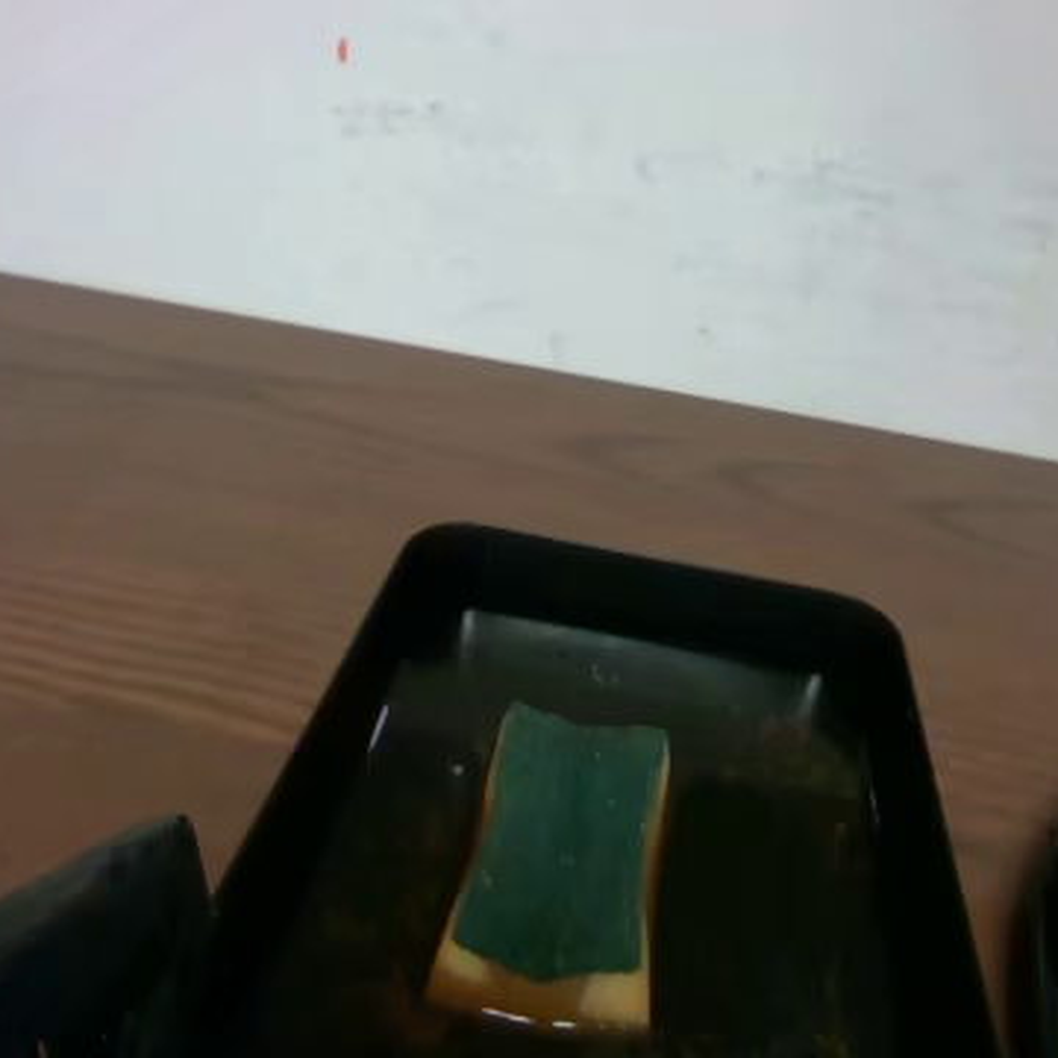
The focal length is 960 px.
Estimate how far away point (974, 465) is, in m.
0.593
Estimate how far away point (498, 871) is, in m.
0.271
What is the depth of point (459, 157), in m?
0.544
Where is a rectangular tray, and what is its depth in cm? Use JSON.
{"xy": [809, 930], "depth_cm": 28.3}
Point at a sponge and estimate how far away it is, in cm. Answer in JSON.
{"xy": [542, 959], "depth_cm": 25.1}
